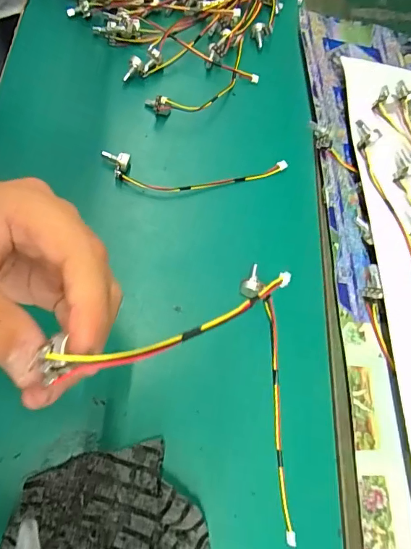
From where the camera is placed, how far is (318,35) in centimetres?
40.5

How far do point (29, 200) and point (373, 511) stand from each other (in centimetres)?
28.9

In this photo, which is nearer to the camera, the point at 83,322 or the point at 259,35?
the point at 83,322

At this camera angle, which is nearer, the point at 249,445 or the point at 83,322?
the point at 83,322

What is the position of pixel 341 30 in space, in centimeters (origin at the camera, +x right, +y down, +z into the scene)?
(14.8, -26.6, 42.0)

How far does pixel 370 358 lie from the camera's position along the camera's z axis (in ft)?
1.076

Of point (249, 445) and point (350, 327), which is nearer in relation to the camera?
point (350, 327)

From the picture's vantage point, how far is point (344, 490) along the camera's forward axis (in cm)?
30.8

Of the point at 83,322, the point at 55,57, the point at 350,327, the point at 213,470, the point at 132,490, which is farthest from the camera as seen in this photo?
the point at 55,57

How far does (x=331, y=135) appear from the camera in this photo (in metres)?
0.356

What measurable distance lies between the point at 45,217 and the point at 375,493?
10.94 inches

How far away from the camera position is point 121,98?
42.5 cm

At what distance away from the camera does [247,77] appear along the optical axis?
387mm

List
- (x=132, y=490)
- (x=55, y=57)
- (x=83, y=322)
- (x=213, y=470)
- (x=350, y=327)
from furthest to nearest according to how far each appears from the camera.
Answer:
(x=55, y=57)
(x=213, y=470)
(x=350, y=327)
(x=132, y=490)
(x=83, y=322)

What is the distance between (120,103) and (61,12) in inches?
4.34

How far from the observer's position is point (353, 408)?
31.1cm

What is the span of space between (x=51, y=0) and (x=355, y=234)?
384mm

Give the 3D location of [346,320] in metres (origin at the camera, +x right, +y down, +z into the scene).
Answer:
(0.106, 0.032, 0.328)

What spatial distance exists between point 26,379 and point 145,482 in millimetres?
160

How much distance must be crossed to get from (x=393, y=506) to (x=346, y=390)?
0.072m

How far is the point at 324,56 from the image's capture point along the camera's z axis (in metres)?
0.400

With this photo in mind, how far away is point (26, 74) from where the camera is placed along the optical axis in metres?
0.435

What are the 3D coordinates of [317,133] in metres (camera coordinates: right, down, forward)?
(0.099, -0.126, 0.356)
